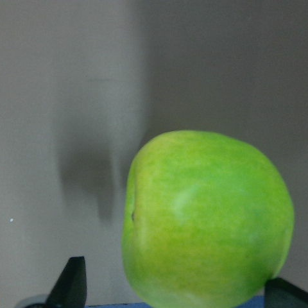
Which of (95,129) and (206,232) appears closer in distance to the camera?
(206,232)

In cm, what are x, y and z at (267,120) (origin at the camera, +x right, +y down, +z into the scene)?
(6.5, -1.9, 17.2)

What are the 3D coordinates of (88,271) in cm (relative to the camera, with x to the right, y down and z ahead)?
(-4.3, 7.7, 19.5)

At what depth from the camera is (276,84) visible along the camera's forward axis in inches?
6.58

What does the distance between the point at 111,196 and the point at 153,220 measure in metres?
0.051

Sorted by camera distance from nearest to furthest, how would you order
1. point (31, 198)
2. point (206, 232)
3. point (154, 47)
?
point (206, 232) < point (154, 47) < point (31, 198)

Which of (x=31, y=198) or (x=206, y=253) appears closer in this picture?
(x=206, y=253)

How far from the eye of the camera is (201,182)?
13.6 centimetres

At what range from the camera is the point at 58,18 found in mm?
159

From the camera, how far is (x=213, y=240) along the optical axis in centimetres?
13.4

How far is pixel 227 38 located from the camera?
0.161 metres

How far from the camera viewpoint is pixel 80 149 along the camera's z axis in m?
0.176

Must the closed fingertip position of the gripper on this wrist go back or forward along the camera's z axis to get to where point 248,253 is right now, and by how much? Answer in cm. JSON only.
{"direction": "back", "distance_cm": 2.4}

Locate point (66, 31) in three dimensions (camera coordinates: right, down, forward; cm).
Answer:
(-4.7, -6.6, 16.0)

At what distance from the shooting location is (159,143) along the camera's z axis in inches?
6.03

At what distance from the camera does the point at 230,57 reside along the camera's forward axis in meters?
0.164

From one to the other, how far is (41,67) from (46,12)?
0.095ft

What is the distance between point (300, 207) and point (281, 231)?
47 mm

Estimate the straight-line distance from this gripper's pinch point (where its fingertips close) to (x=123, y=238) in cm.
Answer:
3.0

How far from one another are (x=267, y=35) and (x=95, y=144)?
0.113 meters

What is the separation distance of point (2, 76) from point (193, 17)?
0.110 metres

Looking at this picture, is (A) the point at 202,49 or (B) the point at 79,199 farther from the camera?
(B) the point at 79,199

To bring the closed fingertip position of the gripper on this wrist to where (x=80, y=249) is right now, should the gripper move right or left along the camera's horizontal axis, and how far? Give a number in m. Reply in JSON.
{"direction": "left", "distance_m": 0.058}

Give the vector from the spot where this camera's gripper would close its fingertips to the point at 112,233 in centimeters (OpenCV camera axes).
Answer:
(-3.7, -0.7, 2.9)

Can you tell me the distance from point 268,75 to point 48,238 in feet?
0.541

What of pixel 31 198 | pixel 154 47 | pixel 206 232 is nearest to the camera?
pixel 206 232

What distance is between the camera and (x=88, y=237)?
189 millimetres
